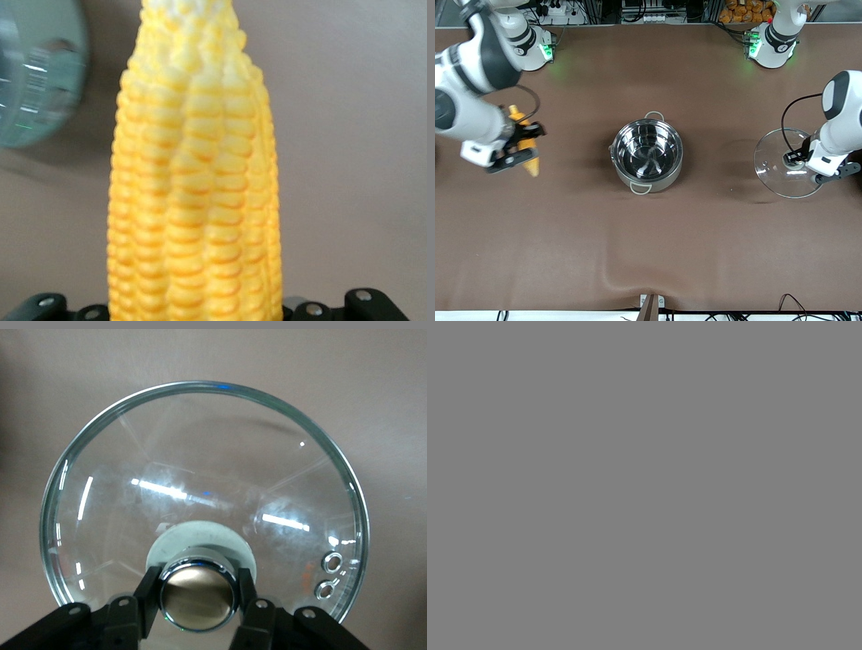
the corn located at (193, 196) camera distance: 9.5 cm
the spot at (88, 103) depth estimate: 45.0 cm
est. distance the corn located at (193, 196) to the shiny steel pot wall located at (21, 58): 27.4 cm
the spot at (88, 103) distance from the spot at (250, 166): 39.6 cm
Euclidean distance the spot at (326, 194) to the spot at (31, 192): 40.3 cm
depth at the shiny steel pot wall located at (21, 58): 30.1 cm
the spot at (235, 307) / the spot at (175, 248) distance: 2.2 cm
